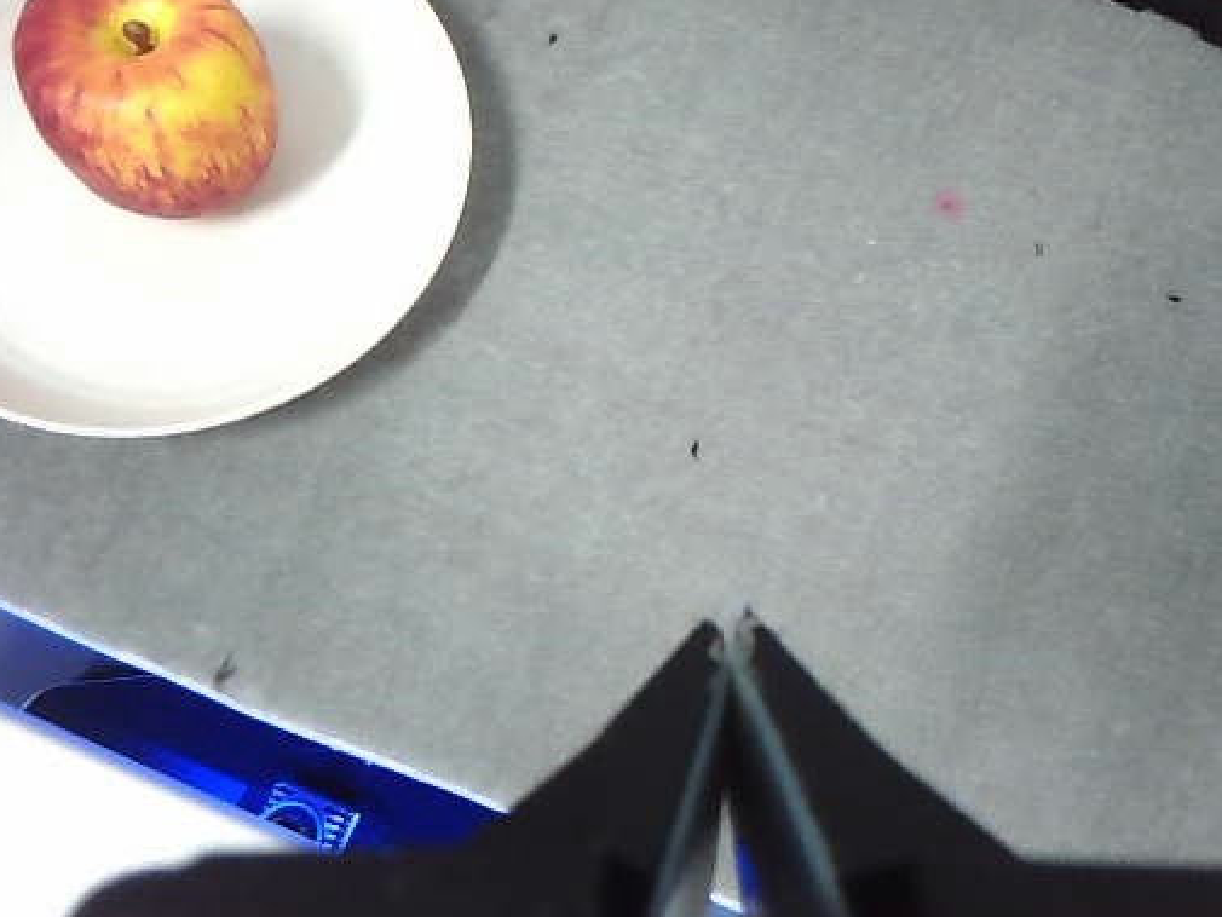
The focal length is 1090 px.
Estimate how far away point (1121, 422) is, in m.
0.39
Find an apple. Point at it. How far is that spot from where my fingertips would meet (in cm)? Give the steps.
Where the fingertips would meet: pixel (741, 645), depth: about 13.4 cm
Apple: pixel (139, 68), depth: about 31.4 cm
Ahead = object depth - fingertip depth = 31.4 - 13.4 = 18.0 cm
Right of the fingertips: about -17.3 cm
Down from the fingertips: about -13.1 cm
Distance = sqrt(ahead^2 + right^2 + down^2) = sqrt(18.0^2 + (-17.3)^2 + (-13.1)^2) = 28.2 cm
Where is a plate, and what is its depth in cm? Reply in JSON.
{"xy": [112, 323], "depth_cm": 35.8}
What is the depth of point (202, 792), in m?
0.33
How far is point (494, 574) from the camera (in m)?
0.36
